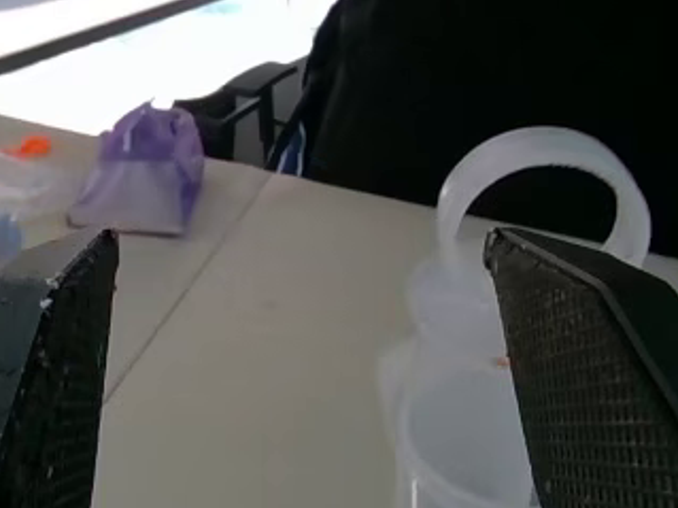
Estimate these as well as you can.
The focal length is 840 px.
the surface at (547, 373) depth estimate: 9 centimetres
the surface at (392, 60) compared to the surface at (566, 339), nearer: The surface at (566, 339)
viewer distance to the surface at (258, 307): 60 centimetres
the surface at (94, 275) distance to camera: 9 centimetres
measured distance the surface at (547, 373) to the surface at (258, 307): 51 centimetres
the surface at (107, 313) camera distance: 9 centimetres
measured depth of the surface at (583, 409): 8 centimetres
